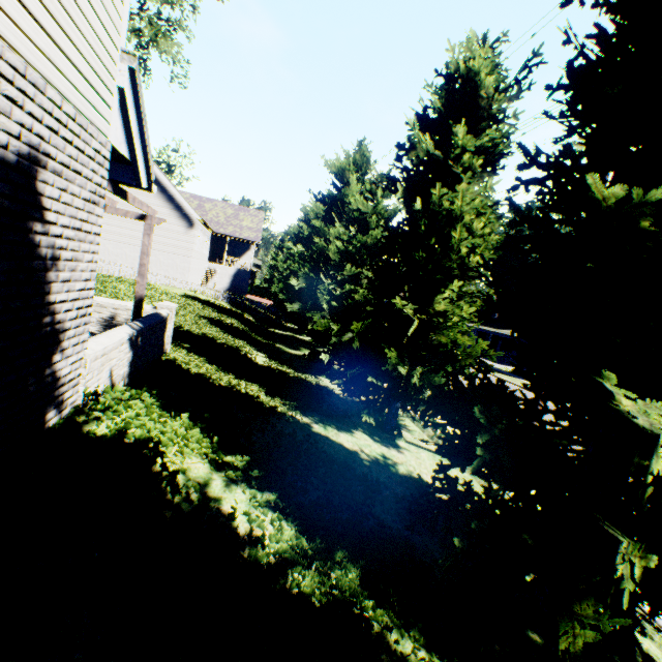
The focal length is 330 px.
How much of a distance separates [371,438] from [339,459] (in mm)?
2331

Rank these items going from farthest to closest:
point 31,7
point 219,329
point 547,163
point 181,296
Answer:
point 181,296 → point 219,329 → point 547,163 → point 31,7

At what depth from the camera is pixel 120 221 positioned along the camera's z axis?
26562 mm

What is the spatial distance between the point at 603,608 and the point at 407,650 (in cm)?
215

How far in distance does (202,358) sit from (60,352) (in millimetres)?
7233

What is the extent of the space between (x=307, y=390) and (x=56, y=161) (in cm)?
936

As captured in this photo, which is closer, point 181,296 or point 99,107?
point 99,107

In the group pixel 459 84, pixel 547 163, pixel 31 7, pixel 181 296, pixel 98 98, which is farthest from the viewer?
pixel 181 296

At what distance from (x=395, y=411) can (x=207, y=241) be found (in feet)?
106

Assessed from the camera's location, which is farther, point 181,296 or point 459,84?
point 181,296

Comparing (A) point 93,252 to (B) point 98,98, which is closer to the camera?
(B) point 98,98

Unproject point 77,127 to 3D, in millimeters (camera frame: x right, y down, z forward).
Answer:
(-2601, -2082, 3391)

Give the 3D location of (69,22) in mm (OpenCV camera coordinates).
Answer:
(-2369, -2800, 3002)

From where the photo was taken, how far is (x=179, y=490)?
2982mm

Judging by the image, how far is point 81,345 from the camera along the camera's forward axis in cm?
430

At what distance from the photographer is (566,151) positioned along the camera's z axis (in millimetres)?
4855

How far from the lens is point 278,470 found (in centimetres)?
509

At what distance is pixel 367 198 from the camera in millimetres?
14586

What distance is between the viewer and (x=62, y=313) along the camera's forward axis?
373 cm

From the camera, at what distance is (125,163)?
506cm

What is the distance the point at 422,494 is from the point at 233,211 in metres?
41.8

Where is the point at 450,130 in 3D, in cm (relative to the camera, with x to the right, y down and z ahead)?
(310, -520, 859)

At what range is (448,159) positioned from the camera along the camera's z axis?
8.18 m
